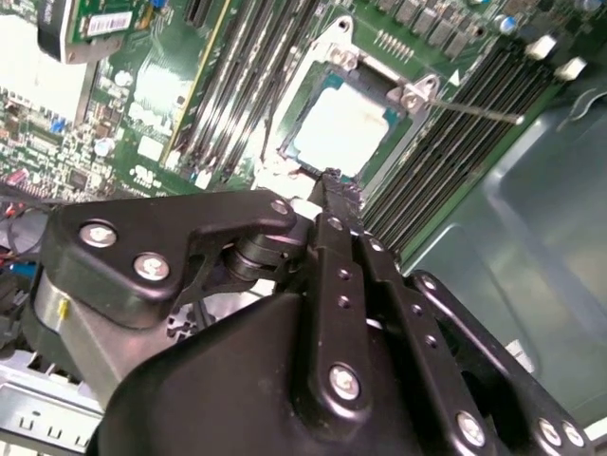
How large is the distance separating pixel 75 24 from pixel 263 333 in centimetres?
13.3

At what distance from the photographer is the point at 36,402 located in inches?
9.42

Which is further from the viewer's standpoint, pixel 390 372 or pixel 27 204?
pixel 27 204

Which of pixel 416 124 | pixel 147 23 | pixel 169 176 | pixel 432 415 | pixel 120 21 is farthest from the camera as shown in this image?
pixel 169 176

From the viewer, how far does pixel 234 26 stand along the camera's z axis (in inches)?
7.47

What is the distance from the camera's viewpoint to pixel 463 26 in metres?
0.19

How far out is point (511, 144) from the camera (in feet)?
0.72

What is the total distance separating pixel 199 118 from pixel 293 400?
0.19 meters

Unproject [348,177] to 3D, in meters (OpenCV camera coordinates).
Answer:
(0.028, -0.029, 0.227)

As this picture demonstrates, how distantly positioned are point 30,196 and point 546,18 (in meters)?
0.32

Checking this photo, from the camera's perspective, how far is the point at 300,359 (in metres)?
0.07

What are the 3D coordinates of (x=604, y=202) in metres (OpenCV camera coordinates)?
(0.126, -0.010, 0.155)

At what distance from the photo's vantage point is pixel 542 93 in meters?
0.20

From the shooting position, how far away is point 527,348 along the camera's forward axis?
6.08 inches

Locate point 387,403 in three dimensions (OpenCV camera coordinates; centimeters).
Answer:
(1.6, 3.4, 7.2)

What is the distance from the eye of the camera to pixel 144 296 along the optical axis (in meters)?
0.07

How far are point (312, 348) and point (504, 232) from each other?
0.554 ft

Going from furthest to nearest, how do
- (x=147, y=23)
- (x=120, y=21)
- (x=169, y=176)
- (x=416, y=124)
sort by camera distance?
1. (x=169, y=176)
2. (x=416, y=124)
3. (x=147, y=23)
4. (x=120, y=21)

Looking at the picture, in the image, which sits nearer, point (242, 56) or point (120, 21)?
point (120, 21)

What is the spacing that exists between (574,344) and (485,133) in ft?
0.40

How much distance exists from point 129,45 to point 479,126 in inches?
7.77

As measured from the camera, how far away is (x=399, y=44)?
0.633ft

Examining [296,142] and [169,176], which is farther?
[169,176]
